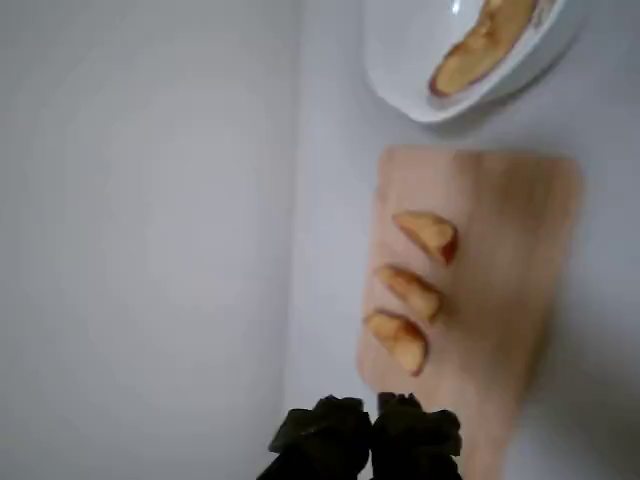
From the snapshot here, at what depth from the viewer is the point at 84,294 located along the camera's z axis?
1.302ft

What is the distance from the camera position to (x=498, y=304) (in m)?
0.182

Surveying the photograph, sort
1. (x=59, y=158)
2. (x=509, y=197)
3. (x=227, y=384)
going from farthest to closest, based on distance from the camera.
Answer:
(x=227, y=384)
(x=59, y=158)
(x=509, y=197)

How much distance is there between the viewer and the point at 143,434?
470 mm

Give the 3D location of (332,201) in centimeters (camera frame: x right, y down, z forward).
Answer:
(3.8, -5.7, 32.5)

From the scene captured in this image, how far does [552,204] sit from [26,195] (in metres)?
0.436

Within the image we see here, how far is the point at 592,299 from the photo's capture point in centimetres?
14.8

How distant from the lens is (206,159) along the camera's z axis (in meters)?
0.405

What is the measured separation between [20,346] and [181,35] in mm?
383

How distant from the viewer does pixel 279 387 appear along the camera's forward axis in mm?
520

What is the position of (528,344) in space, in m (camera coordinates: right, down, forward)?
(0.117, 0.041, 0.173)

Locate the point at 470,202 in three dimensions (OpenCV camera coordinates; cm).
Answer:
(9.7, -3.3, 18.8)

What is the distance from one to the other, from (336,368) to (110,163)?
32.1 cm

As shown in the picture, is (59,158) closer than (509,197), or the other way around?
(509,197)

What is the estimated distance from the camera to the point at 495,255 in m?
0.179

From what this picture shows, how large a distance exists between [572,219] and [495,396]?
101 millimetres

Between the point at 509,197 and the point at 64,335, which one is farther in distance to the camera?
the point at 64,335

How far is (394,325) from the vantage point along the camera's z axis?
0.765 feet

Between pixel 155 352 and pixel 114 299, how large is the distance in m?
0.086

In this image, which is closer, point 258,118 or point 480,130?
point 480,130

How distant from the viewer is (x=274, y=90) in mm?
407

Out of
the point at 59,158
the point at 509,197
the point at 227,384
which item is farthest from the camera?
the point at 227,384

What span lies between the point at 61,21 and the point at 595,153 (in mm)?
429
